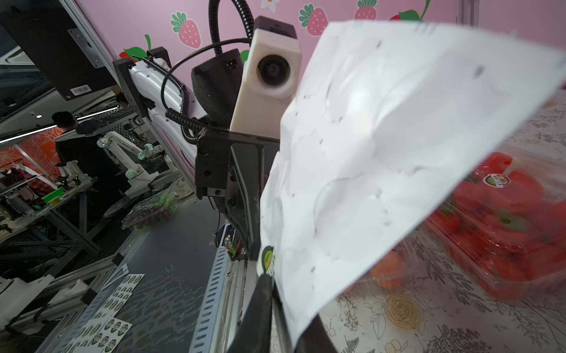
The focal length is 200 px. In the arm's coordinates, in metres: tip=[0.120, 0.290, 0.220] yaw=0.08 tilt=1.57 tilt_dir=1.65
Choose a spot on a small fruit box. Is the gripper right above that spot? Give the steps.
Small fruit box: pixel (498, 226)
Spot straight below the gripper: (280, 285)
Offset right in the picture ≈ 0.201 m
Offset up in the picture ≈ 0.110 m
Picture right, in the arm's axes = (cos(yaw), sin(yaw)) = (cos(0.08), sin(0.08)) = (0.997, 0.080)
Picture up, in the arm's axes = (-sin(yaw), cos(yaw)) = (-0.080, 0.997)
Move = offset right * picture right + offset up * picture up = 0.201 * (0.997, 0.080) + 0.110 * (-0.080, 0.997) = (0.192, 0.126) m
Target = tip + move = (0.120, 0.290) + (0.192, 0.126) = (0.312, 0.416) m
Length of the move = sqrt(0.192^2 + 0.126^2) = 0.230 m
Lined up (within 0.02 m)? 0.230 >= 0.02, so no
